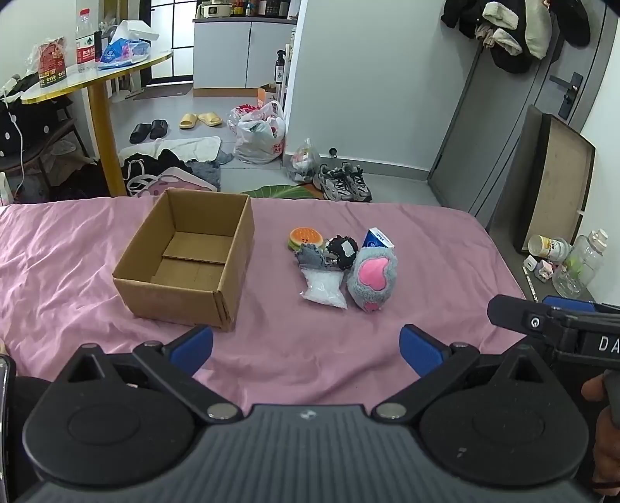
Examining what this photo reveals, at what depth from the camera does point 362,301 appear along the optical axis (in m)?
0.414

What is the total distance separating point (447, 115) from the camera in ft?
4.352

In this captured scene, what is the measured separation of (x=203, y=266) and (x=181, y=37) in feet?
9.492

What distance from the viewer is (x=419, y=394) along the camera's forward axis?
6.6cm

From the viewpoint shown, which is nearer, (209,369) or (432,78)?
(209,369)

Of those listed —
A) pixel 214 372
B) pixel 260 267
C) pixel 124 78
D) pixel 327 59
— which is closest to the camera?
pixel 214 372

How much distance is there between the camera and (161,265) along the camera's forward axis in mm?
435

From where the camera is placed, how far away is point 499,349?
1.319ft

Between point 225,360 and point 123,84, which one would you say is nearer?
point 225,360

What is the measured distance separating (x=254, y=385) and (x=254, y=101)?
2346 millimetres

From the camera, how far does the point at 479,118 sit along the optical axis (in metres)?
1.133

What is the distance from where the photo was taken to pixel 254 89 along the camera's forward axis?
7.151ft

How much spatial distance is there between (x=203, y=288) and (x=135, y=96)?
284.3cm

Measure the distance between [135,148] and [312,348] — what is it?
168.1 centimetres

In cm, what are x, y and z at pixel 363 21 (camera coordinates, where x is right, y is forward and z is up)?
(25.4, 94.8, 106.0)

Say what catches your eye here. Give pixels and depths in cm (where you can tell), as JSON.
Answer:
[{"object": "black ball", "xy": [342, 248], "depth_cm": 46.1}, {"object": "open cardboard box", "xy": [186, 259], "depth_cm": 44.7}, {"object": "burger toy", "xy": [305, 238]}, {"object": "yellow-legged table", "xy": [101, 77], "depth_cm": 47.1}, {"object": "blue-white carton", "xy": [378, 238], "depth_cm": 45.7}, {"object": "pink bedsheet", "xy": [426, 240], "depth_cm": 55.7}]

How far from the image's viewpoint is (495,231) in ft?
2.200

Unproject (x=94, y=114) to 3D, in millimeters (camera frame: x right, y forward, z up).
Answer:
(-730, 696, 495)
